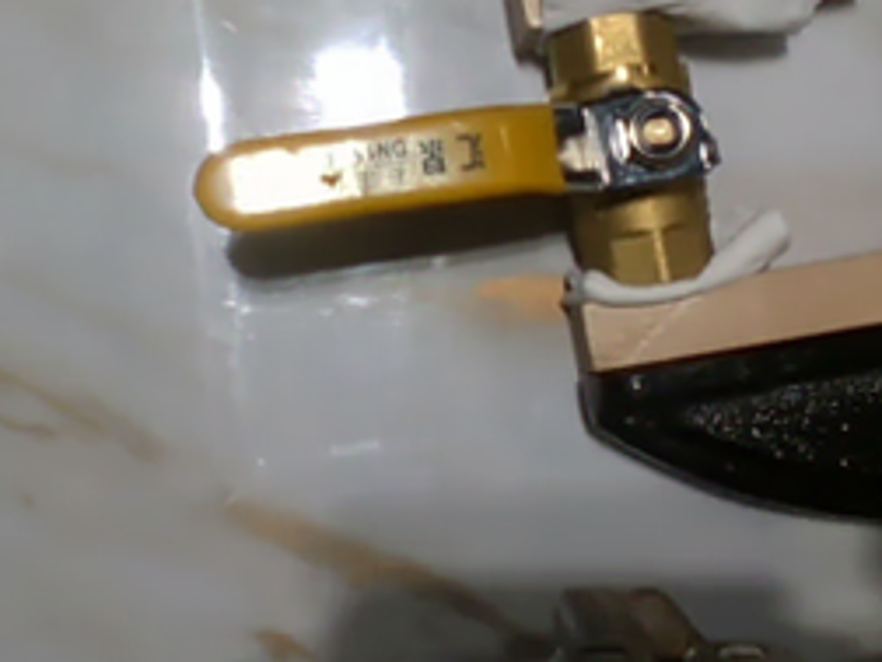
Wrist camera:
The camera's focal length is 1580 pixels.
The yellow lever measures 15mm across.
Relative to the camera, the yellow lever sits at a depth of 285mm.
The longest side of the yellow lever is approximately 66mm.
